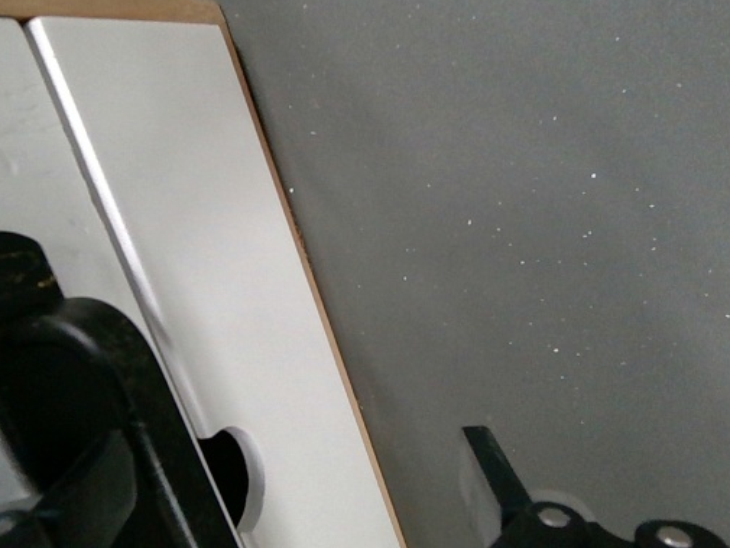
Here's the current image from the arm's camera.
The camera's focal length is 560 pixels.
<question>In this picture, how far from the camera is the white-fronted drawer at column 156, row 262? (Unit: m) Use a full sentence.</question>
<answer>In this image, the depth of the white-fronted drawer at column 156, row 262 is roughly 0.176 m.</answer>
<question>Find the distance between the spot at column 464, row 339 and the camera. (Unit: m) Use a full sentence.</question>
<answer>The spot at column 464, row 339 is at a depth of 0.278 m.</answer>
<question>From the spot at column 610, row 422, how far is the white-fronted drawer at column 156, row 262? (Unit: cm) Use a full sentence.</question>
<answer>The 3D distance between the spot at column 610, row 422 and the white-fronted drawer at column 156, row 262 comes to 21.9 cm.</answer>
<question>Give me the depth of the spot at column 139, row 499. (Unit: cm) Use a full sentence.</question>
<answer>In camera coordinates, the spot at column 139, row 499 has a depth of 14.1 cm.</answer>
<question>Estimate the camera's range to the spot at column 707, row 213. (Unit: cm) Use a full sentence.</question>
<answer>Along the camera's viewing axis, the spot at column 707, row 213 is 22.7 cm out.</answer>
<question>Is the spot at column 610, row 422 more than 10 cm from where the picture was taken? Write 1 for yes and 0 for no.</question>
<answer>1</answer>
